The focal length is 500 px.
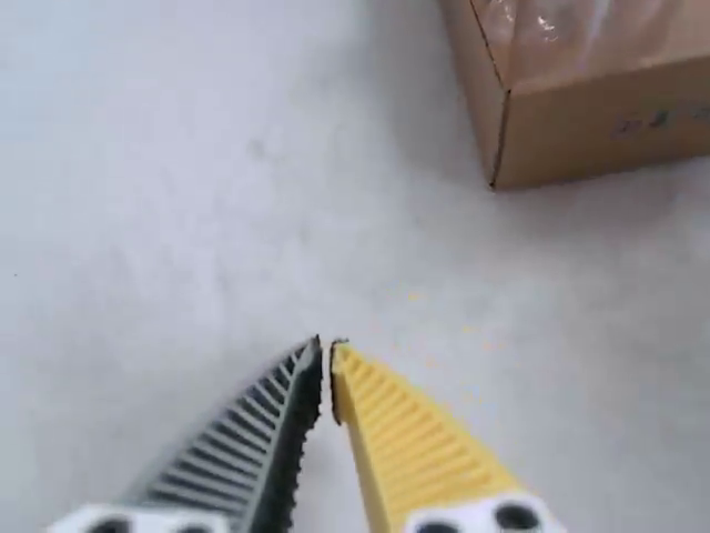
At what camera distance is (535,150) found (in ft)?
0.545

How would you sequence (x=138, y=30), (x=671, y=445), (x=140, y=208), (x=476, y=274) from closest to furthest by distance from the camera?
1. (x=671, y=445)
2. (x=476, y=274)
3. (x=140, y=208)
4. (x=138, y=30)

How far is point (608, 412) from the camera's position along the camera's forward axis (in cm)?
15.4

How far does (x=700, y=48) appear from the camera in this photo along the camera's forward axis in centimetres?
13.5

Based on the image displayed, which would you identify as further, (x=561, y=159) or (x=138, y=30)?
(x=138, y=30)

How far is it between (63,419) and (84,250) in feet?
0.224

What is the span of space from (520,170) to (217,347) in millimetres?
125

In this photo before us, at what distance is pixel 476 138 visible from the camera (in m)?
0.201

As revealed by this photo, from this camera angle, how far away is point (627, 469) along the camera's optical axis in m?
0.147

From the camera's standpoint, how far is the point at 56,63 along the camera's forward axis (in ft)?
0.855

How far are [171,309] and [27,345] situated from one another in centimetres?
5.9

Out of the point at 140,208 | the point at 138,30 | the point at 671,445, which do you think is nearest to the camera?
the point at 671,445

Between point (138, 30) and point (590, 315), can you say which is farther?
point (138, 30)

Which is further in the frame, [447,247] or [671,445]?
[447,247]

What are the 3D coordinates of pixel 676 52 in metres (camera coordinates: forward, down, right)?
(0.136, -0.058, 0.087)

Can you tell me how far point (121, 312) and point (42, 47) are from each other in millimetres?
173

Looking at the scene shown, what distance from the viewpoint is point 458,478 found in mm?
87

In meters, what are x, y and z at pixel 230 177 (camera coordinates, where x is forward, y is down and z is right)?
(0.213, -0.038, -0.054)

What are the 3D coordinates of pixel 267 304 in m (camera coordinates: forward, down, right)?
(0.186, 0.014, -0.033)

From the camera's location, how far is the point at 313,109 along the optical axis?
0.222 metres

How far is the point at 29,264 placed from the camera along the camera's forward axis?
210mm

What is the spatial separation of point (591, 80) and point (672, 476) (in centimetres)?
11.5

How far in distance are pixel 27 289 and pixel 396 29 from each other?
0.197 meters
